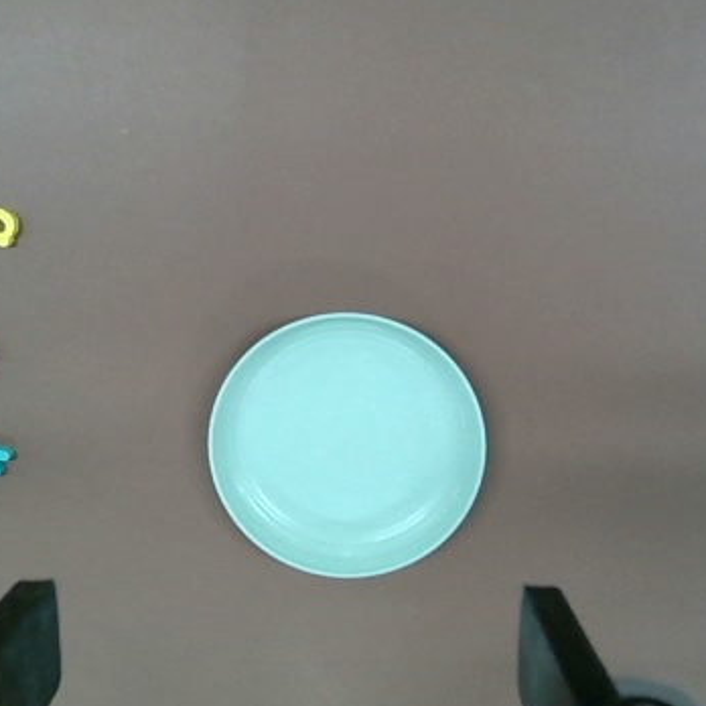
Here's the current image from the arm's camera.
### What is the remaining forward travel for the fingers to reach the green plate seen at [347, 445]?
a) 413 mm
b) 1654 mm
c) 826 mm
a) 413 mm

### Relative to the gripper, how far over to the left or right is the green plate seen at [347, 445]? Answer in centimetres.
1.5 cm right

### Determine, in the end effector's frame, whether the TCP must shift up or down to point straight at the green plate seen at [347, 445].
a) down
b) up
a) down

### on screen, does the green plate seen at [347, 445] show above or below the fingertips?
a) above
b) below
a) above

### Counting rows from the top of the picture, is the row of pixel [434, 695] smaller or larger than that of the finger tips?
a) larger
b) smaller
a) larger

